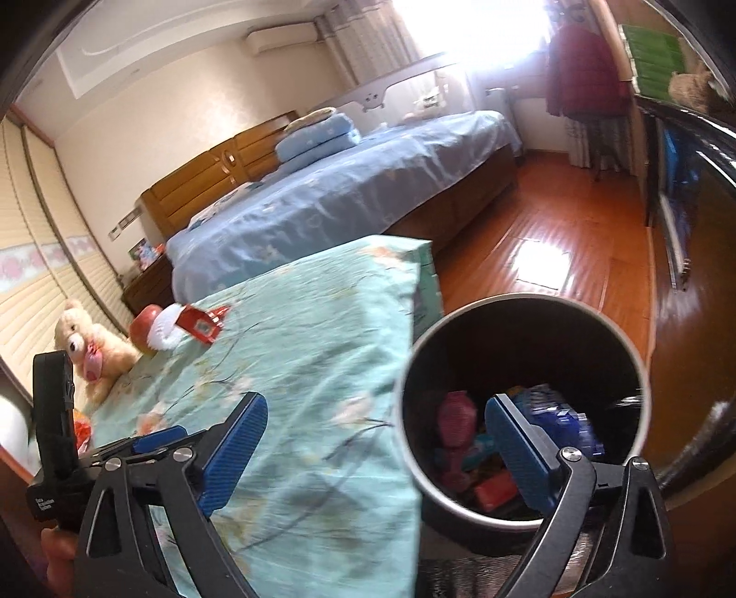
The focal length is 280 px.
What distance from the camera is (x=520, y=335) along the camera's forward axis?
0.831 feet

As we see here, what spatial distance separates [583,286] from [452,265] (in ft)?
1.760

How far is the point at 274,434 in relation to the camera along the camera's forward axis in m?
0.199

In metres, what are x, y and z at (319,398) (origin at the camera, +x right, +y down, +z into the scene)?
(-0.041, 0.063, 0.207)

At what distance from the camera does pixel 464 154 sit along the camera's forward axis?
1.025 meters

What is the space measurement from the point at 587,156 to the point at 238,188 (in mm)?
2806

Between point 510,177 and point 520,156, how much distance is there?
89.6 cm

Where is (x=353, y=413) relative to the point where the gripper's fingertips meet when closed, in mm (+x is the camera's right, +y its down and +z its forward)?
(-15, 30, 56)

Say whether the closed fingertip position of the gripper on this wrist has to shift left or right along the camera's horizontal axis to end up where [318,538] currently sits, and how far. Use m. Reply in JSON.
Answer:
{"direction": "left", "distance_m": 0.033}

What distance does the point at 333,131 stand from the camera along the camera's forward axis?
4.937 feet

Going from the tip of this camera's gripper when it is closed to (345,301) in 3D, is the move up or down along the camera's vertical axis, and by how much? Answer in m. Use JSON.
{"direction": "up", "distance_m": 0.051}

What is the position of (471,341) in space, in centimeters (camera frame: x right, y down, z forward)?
(9.4, 2.4, 26.1)

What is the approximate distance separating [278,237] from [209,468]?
654 millimetres

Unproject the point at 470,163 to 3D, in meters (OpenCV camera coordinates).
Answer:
(0.425, -0.669, 1.064)

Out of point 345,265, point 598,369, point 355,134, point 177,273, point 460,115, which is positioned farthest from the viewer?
point 355,134

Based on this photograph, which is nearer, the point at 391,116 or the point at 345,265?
the point at 345,265

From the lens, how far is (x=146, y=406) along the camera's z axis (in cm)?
29.8

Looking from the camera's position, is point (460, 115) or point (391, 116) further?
point (391, 116)

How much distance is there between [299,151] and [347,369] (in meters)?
1.805

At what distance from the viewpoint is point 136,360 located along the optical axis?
0.434 metres

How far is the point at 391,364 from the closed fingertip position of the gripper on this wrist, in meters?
0.099

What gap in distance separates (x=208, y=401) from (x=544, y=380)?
36.4cm

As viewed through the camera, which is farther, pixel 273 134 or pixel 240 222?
pixel 273 134

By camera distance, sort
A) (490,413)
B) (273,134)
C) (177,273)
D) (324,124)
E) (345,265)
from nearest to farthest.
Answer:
(490,413)
(345,265)
(177,273)
(324,124)
(273,134)

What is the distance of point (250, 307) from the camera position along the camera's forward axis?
37.5 cm

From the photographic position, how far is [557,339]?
0.764 ft

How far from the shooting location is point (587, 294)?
0.749 metres
